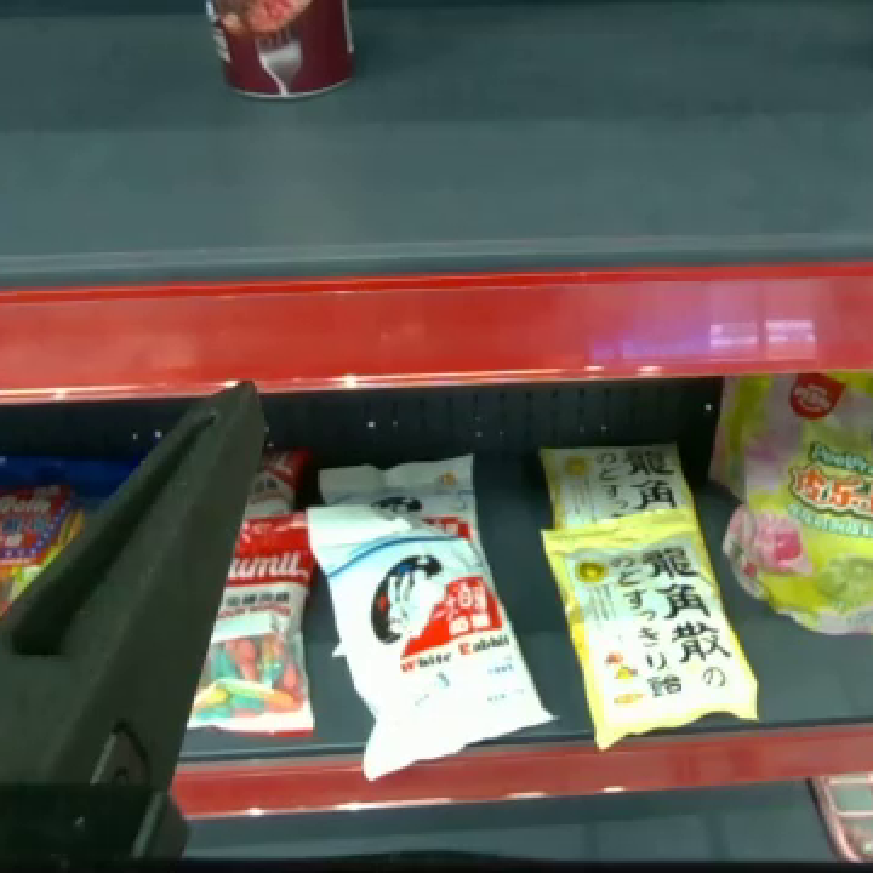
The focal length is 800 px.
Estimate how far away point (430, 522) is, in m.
0.668
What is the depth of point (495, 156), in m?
0.334
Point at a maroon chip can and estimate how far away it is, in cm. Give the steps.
Position in the image: (282, 37)
Edges: (217, 49), (352, 49)
Apparent span = 352 − 217 = 135 px
True span ≈ 6.3 cm
Depth = focal length × true span ÷ apparent span = 800 × 6.3 ÷ 135 = 37.3 cm
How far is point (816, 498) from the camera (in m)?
0.576
